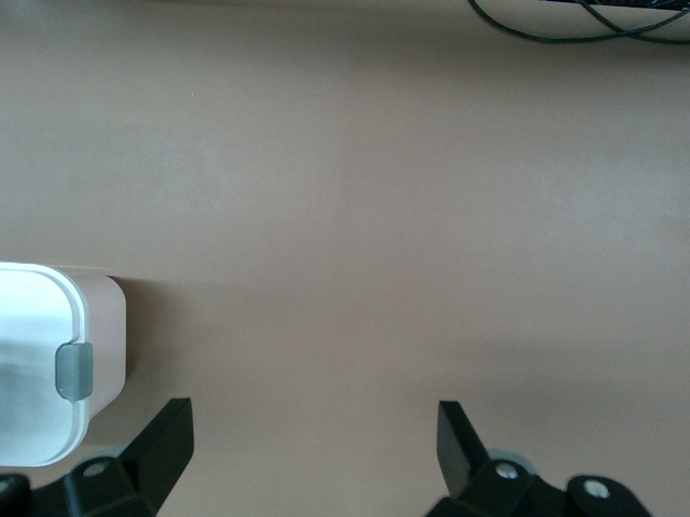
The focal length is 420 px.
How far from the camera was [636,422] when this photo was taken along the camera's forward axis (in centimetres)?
61.4

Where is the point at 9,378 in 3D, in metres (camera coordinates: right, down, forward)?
(-0.388, 0.136, 0.474)

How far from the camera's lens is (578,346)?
0.61m

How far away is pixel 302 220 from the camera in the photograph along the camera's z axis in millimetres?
610

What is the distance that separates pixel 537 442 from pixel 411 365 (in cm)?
22.2

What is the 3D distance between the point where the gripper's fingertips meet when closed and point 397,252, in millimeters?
459

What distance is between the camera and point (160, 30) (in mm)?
601

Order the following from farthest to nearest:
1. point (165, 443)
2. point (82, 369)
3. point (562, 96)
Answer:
1. point (562, 96)
2. point (82, 369)
3. point (165, 443)

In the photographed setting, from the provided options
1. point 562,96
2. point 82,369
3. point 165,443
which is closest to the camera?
point 165,443

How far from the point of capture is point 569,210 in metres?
0.60

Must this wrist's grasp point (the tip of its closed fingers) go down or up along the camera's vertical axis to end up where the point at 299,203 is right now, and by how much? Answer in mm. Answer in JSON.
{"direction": "up", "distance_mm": 143}

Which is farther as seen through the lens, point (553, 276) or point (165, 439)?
point (553, 276)

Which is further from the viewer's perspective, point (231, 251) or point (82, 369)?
point (231, 251)

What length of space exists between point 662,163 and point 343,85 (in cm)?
47.4

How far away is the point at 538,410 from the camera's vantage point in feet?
2.02

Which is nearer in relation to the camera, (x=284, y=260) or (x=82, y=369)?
(x=82, y=369)

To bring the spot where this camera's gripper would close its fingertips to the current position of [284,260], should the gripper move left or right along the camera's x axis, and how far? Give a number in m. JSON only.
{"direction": "left", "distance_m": 0.083}

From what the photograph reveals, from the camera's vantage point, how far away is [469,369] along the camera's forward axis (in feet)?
2.02

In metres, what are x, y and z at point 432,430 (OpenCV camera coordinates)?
(0.127, 0.254, 0.620)

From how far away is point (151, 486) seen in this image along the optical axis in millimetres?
124

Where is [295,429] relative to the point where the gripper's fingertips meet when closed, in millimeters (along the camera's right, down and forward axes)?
(-67, 194, 461)

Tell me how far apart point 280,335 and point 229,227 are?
0.578 ft

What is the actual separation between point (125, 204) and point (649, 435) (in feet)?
2.79

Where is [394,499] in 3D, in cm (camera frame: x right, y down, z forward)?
(7.0, 36.2, 62.6)

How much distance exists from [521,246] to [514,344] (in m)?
0.14

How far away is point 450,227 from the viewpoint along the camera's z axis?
0.61m

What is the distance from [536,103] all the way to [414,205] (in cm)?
22.7
